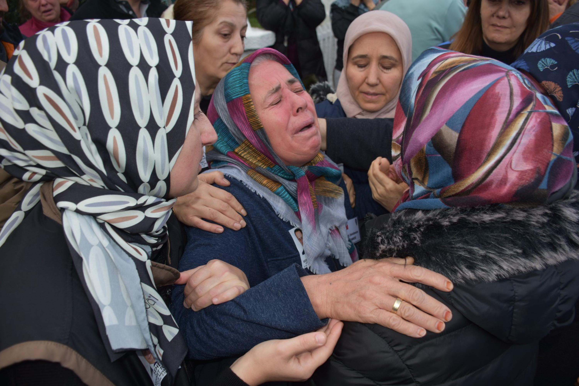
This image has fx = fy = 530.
the pink and teal headscarf seen at (274, 177) distance from lens ... 1.22 m.
point-to-point distance pixel (320, 245)–the pink and teal headscarf seen at (274, 177) ... 0.19 m.
estimated depth of the pink beige headscarf seen at (361, 30) ... 1.58 m.
